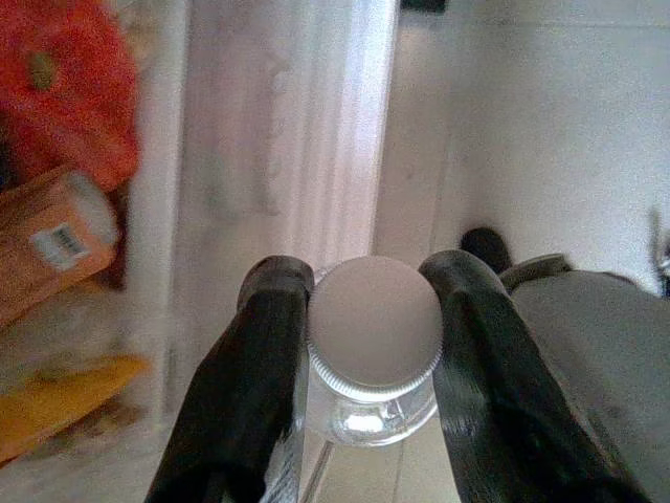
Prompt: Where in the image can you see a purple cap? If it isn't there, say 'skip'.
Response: skip

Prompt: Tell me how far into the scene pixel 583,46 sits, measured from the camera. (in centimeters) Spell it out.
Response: Fifty-nine centimetres.

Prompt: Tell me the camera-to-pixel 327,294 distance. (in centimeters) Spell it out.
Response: Nine centimetres.

